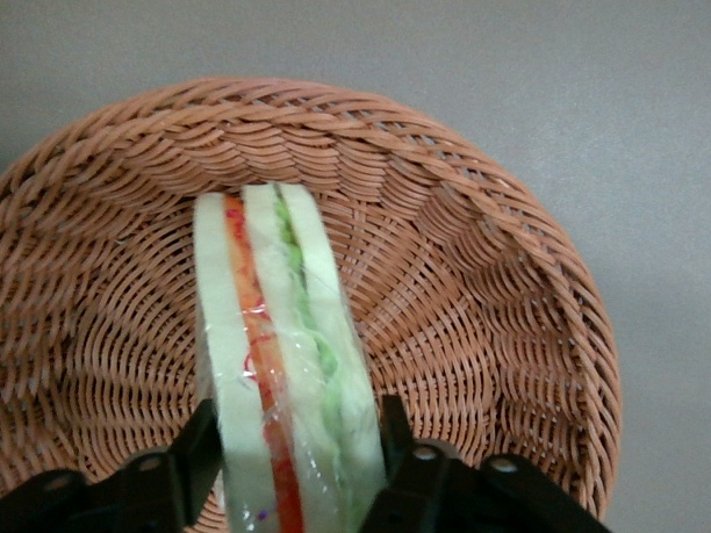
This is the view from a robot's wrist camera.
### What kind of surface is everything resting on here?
It's a plain, smooth grey surface.

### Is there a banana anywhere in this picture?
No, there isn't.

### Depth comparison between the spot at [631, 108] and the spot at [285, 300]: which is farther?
the spot at [631, 108]

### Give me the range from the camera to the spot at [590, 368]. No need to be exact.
7 inches

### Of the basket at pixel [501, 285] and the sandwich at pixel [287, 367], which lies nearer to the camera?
the sandwich

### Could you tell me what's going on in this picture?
A black two-fingered gripper is positioned around a sandwich in clear wrapping, which shows pale bread with red and green fillings. The sandwich is in a round, brown woven basket, and a plain grey surface is visible around it.

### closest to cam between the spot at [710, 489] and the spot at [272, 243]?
the spot at [272, 243]

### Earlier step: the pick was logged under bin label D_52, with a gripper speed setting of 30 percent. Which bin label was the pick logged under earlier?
D_52

